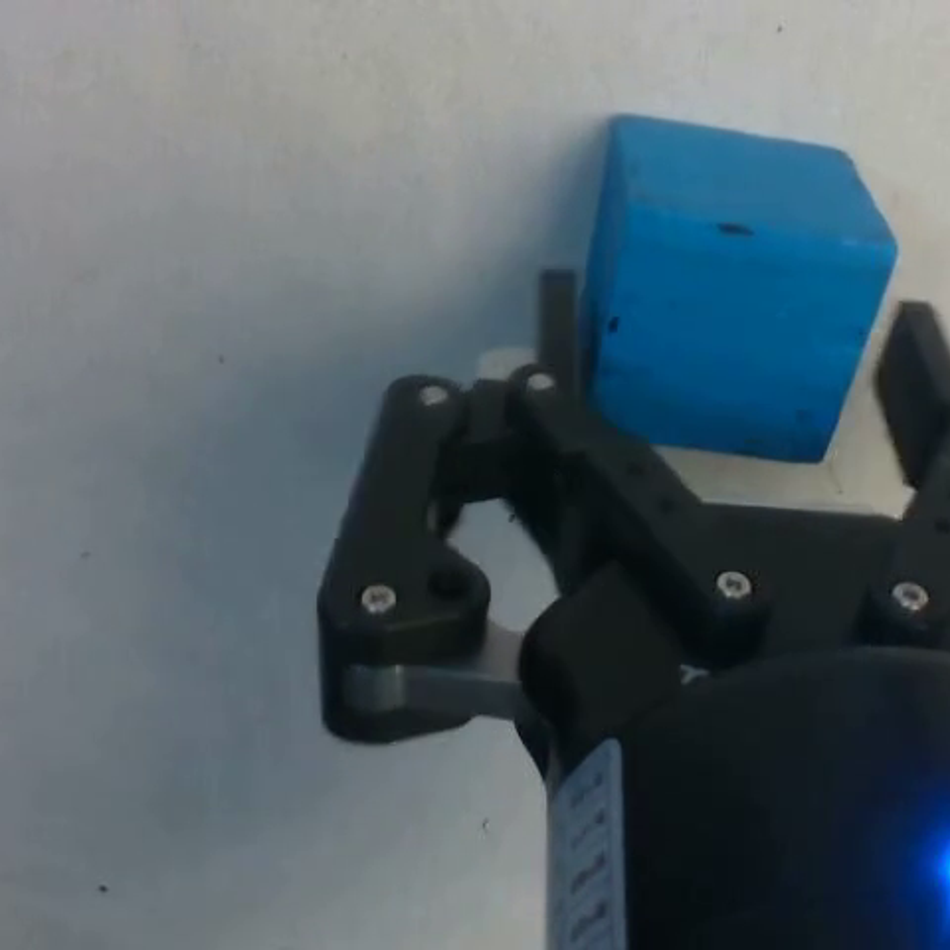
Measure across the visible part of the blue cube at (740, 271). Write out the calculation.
Actual size ≈ 6.5 cm
Edge pixels: (711, 447), (763, 137)
Apparent size = √((763 − 711)² + (447 − 137)²) = 314 px
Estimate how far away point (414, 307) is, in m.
0.280
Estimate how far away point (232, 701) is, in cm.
35.5
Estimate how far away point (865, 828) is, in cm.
10.5
